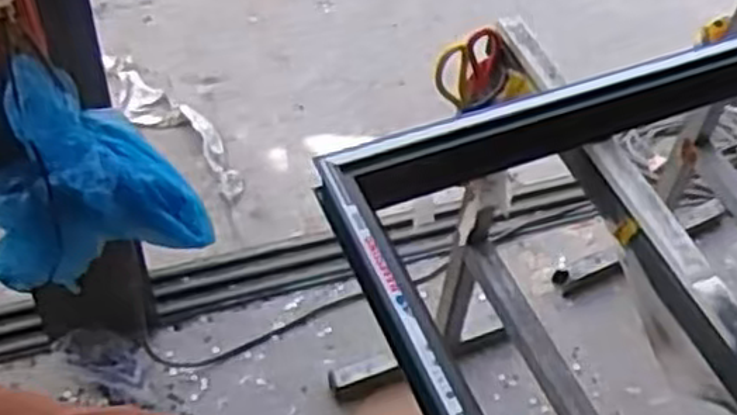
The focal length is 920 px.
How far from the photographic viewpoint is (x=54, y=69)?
41.14 inches

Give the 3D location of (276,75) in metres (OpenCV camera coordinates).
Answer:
(-0.207, -0.299, 2.085)

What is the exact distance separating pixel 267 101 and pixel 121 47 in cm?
36.7

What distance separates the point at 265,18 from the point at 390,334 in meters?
1.519

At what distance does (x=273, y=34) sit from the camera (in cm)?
216.1

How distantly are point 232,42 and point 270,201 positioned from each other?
18.67 inches

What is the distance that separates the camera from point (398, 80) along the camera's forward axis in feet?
6.801

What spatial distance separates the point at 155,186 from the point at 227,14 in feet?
3.954

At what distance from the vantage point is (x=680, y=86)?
100.8 cm

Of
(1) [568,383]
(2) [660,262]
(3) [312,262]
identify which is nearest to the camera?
(2) [660,262]

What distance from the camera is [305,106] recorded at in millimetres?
2064

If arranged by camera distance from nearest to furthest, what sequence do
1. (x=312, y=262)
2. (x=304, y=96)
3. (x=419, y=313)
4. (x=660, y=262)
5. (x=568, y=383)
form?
(x=419, y=313) < (x=660, y=262) < (x=568, y=383) < (x=312, y=262) < (x=304, y=96)

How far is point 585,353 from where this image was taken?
1656 mm

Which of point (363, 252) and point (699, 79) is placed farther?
point (699, 79)

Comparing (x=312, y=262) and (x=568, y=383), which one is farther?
(x=312, y=262)

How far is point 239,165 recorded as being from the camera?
1926mm

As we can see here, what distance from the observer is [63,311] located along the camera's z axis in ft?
5.092

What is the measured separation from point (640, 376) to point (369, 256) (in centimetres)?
92.9

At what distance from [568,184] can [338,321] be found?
0.549 m

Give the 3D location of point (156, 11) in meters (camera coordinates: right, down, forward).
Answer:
(-0.498, -0.462, 2.190)

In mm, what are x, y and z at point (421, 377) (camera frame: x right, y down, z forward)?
(45, 142, 779)

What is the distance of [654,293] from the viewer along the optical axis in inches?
37.56

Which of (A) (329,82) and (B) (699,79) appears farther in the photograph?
(A) (329,82)
